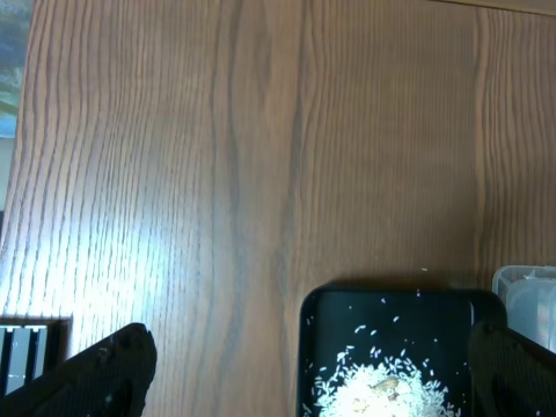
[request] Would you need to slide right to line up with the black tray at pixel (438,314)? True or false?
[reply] true
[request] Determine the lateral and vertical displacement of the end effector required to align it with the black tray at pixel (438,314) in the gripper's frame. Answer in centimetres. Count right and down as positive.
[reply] (12.9, 18.4)
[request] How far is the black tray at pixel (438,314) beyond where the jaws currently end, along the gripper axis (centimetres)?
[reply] 21.7
